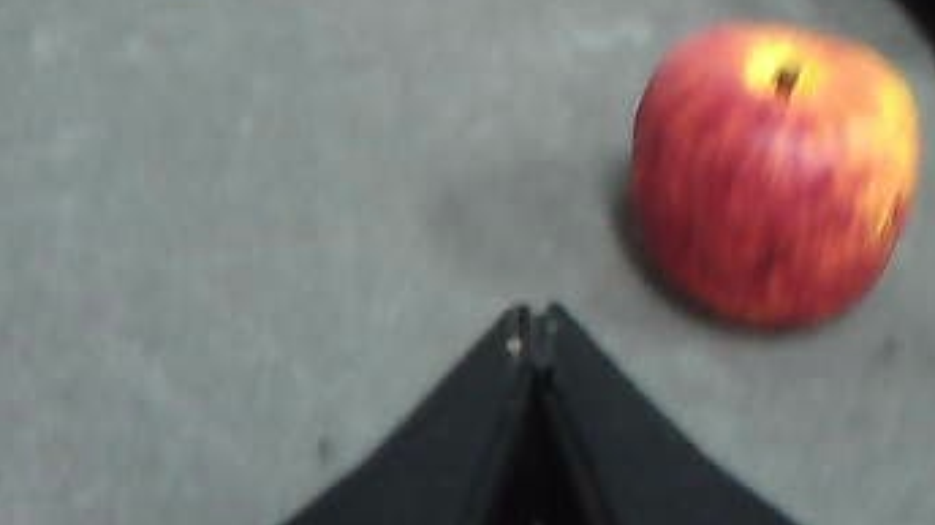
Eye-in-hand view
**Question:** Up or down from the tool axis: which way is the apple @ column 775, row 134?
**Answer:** Down

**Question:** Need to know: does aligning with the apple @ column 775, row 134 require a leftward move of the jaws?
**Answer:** No

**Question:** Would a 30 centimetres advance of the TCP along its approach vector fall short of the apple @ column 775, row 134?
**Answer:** No

